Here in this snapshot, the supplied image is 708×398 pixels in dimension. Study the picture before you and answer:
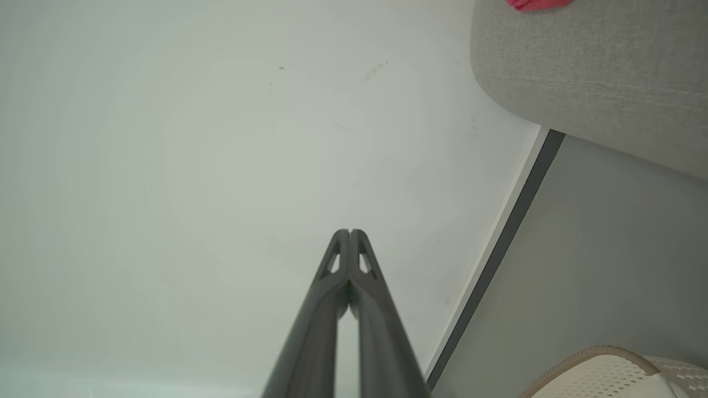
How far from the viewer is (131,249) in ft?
2.11

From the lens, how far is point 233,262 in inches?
26.66

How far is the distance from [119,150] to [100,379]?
87.4 centimetres

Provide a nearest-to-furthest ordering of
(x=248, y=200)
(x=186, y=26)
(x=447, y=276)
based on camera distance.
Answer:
(x=186, y=26)
(x=248, y=200)
(x=447, y=276)

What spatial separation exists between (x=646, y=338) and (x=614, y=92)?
435mm

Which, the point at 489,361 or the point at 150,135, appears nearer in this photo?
the point at 150,135

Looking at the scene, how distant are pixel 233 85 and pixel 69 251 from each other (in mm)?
595

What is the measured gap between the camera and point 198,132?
1.722 ft

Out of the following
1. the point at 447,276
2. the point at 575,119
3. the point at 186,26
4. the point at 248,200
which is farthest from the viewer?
the point at 447,276

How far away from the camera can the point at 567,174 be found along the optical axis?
554 millimetres

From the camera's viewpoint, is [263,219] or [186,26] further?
[263,219]

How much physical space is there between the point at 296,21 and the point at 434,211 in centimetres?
46.4

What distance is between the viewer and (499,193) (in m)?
0.61

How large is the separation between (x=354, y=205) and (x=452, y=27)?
14.97 inches

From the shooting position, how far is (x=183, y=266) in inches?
26.59

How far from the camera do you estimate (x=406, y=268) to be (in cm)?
70.4

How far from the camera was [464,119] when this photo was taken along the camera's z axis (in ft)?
1.75

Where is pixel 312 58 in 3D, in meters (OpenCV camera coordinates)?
(-0.070, -0.289, 0.474)

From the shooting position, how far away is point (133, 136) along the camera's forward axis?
52.0 centimetres

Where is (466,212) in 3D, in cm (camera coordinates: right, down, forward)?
(27.2, -1.9, 63.4)

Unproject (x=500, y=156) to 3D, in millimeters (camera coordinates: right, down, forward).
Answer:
(320, -139, 572)

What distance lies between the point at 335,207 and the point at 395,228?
154 millimetres
